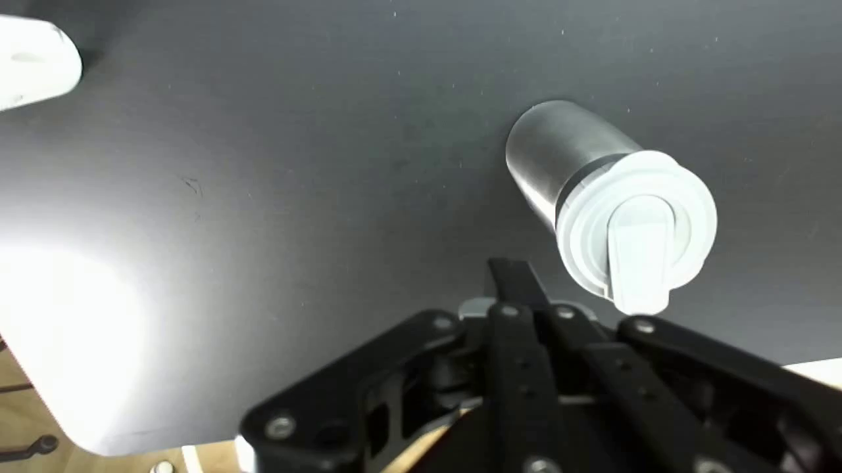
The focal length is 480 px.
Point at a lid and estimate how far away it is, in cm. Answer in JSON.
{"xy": [635, 225], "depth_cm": 27.2}
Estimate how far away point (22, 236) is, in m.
0.56
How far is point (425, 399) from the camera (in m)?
0.12
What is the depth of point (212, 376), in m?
0.63
